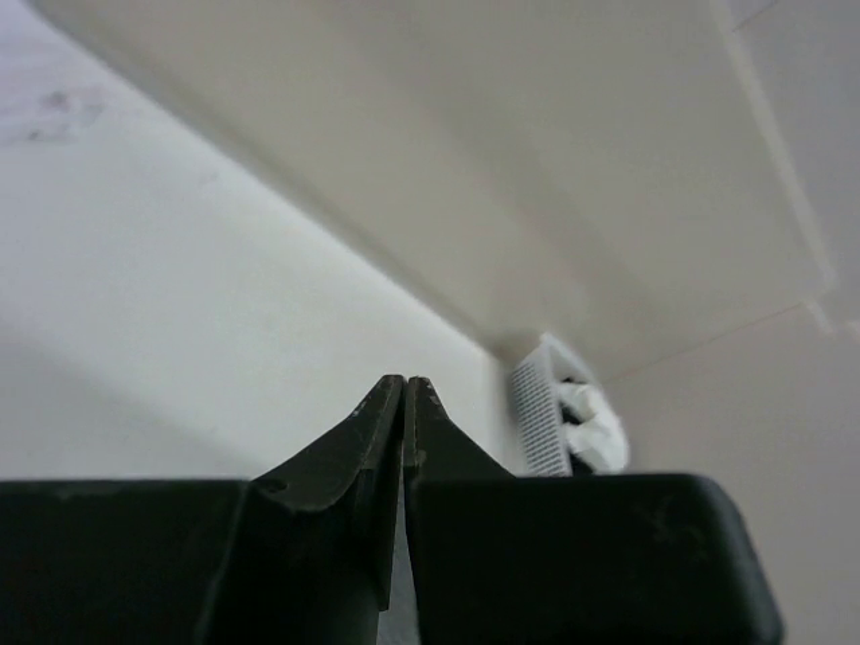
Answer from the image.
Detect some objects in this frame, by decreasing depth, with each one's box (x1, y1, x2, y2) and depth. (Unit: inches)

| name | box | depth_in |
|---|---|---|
| white cloth | [556, 383, 629, 474] | 36.1 |
| white plastic basket | [511, 333, 599, 476] | 36.0 |

